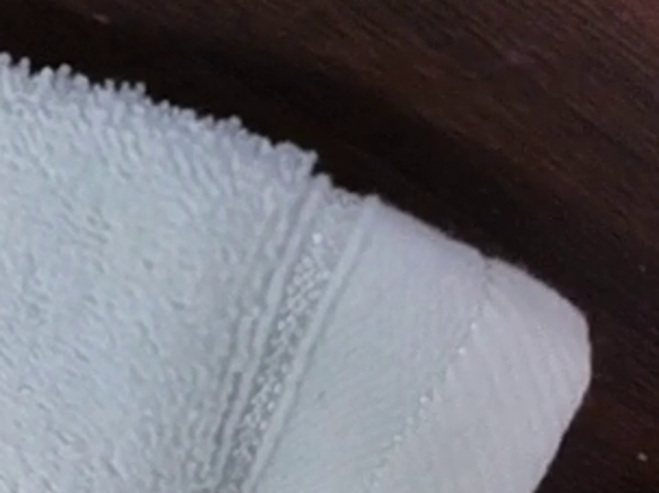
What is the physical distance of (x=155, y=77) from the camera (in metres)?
0.078

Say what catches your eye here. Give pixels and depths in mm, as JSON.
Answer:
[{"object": "towel", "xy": [5, 387], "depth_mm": 77}]

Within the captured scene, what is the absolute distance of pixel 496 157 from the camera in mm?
83

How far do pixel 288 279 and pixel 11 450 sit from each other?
0.039m

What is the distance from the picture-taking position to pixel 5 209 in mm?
74

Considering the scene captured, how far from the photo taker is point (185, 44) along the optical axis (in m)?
0.077

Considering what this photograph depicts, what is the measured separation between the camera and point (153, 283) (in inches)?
3.01

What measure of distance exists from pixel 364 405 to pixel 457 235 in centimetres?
2.2

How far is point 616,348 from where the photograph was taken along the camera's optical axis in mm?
88

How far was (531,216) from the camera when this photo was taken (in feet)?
0.276

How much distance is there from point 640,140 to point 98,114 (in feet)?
0.205

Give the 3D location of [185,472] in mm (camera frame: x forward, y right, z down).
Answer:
(80, -16, 26)

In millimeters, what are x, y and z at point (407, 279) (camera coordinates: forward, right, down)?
(78, 8, 3)

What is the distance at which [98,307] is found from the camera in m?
0.076
